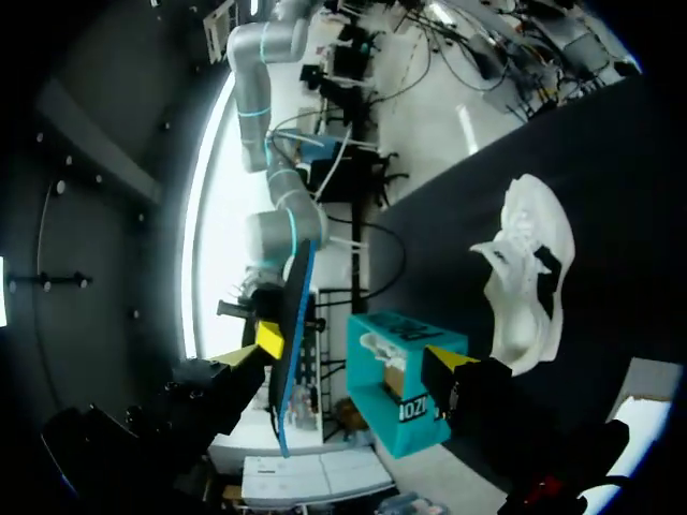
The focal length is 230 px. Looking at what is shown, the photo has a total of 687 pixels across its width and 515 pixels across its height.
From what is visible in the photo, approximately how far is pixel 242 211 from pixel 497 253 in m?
3.34

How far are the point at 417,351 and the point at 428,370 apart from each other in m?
0.31

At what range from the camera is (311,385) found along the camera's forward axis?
2.74 m

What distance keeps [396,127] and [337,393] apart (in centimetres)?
385.0

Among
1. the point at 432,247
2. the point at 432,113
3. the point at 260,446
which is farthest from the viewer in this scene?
the point at 260,446

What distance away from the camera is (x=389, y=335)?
0.48m

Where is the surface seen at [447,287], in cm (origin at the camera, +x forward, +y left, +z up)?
(49.6, -24.0, -5.4)

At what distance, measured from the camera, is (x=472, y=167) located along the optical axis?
400 millimetres

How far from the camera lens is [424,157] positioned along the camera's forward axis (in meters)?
1.79

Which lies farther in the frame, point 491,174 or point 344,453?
point 344,453

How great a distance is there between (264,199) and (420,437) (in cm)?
332.1

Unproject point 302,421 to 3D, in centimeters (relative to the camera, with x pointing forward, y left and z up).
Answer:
(282.6, 66.1, -240.8)

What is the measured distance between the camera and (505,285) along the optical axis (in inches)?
7.73

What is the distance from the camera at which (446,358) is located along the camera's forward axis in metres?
0.09

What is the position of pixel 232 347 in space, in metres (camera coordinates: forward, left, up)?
(2.867, 1.650, -1.215)

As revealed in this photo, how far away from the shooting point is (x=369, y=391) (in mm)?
712

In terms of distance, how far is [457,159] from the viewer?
138.4cm

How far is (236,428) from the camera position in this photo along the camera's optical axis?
8.576 ft

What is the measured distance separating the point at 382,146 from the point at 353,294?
2110 millimetres

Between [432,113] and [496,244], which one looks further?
[432,113]

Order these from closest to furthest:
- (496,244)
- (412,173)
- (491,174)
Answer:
1. (496,244)
2. (491,174)
3. (412,173)

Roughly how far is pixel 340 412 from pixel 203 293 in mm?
2682

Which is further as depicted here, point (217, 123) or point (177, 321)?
point (217, 123)
